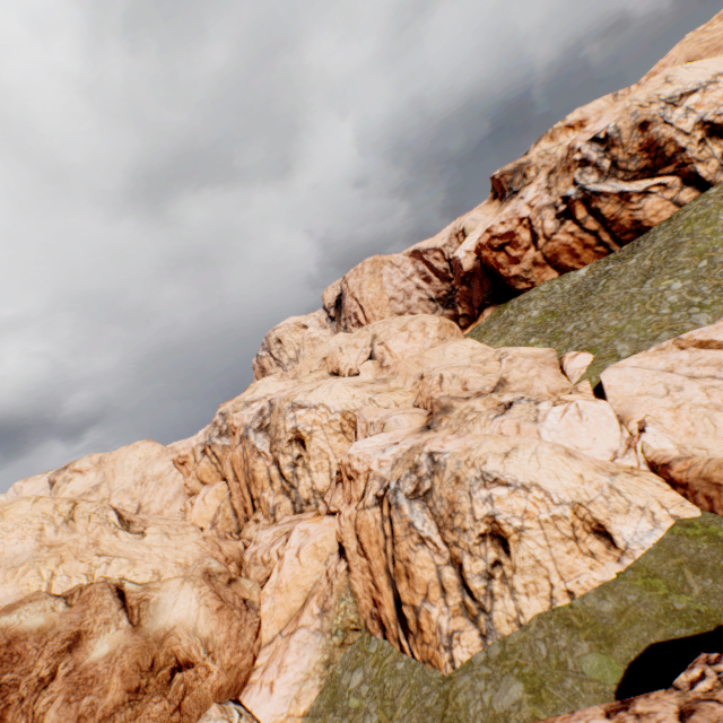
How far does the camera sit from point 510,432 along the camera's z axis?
22.3 metres

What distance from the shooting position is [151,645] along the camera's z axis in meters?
18.3

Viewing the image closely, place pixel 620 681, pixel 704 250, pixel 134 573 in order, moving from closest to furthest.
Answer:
1. pixel 620 681
2. pixel 134 573
3. pixel 704 250

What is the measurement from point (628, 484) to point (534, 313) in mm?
32362

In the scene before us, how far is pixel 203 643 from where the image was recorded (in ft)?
65.3

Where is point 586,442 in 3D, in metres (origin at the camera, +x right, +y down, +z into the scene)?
(12.85, 4.60, 20.61)

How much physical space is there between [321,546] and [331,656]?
6588mm

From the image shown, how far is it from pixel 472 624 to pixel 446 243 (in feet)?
236

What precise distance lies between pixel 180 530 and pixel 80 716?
15754mm

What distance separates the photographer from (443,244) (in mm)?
77250

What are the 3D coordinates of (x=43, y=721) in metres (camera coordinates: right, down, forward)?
(-12.40, 14.04, 14.10)

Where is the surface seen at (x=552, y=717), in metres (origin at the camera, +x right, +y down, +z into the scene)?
(2.23, 4.15, 4.21)

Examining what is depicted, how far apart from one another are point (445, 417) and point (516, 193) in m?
52.9

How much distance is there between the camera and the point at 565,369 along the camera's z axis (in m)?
29.5

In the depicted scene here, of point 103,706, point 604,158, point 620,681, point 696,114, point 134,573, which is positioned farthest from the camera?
point 604,158

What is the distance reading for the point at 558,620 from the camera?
15.0 metres

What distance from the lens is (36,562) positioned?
22750 mm

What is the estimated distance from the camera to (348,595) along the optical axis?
22000 millimetres

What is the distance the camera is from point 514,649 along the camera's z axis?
1509 centimetres

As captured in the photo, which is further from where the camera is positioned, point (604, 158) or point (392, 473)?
point (604, 158)

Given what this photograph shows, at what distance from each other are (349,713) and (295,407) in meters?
27.0

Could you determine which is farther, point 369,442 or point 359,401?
point 359,401

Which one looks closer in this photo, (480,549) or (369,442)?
(480,549)
